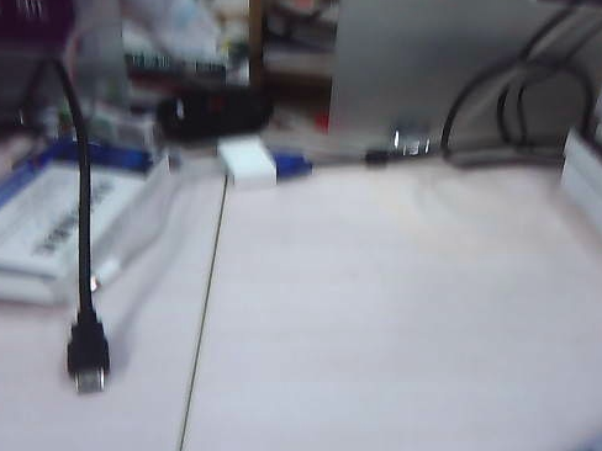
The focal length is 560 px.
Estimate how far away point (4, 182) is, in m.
0.403
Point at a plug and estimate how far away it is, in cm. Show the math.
Position in the image: (88, 349)
Edge pixels: (88, 312), (88, 392)
Size in the image = 392 − 312 = 80 px
Real size ≈ 4.4 cm
Distance = focal length × real size / size in the image = 560 × 4.4 / 80 = 30.8 cm
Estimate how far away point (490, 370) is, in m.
0.330
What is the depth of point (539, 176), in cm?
55.9
